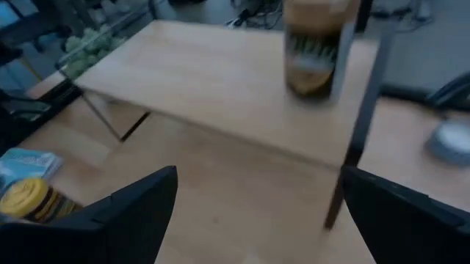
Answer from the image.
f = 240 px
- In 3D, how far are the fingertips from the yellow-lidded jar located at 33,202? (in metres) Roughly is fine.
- approximately 0.32 m
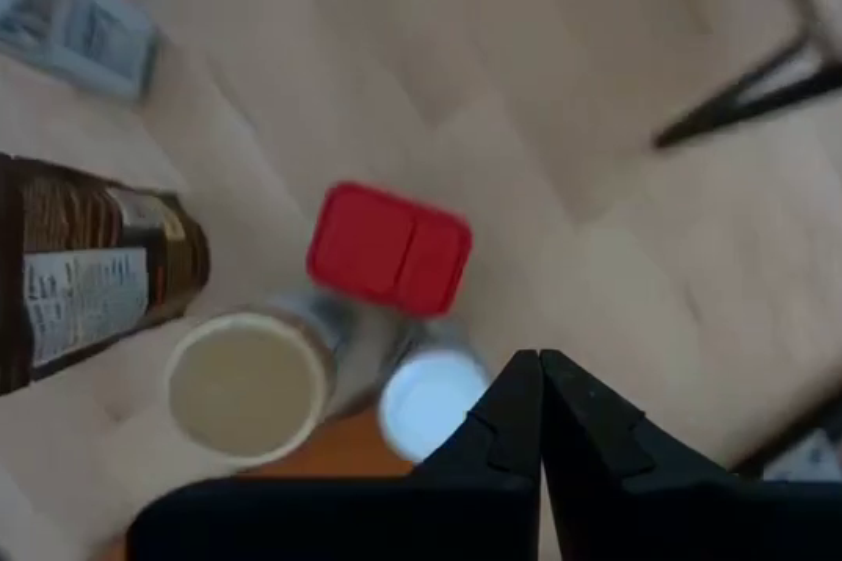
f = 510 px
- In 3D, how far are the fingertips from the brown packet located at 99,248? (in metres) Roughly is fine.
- approximately 0.20 m
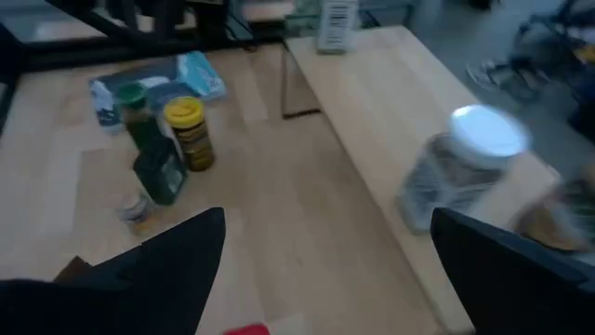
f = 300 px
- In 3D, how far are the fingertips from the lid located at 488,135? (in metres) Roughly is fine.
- approximately 0.14 m
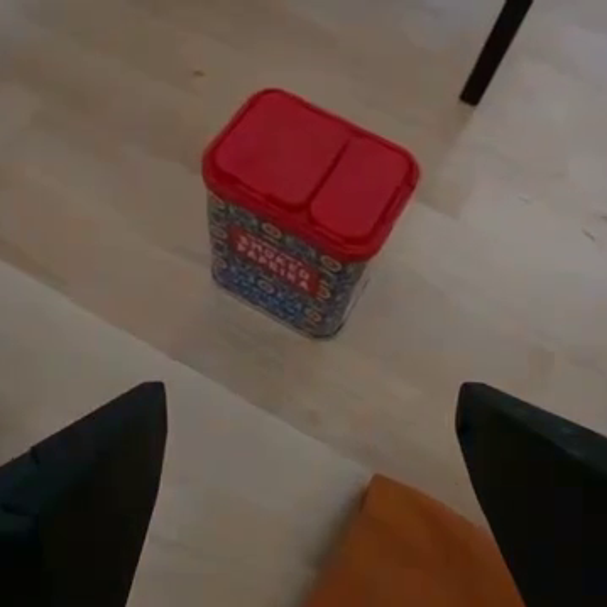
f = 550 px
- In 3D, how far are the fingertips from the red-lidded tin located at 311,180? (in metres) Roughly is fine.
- approximately 0.09 m
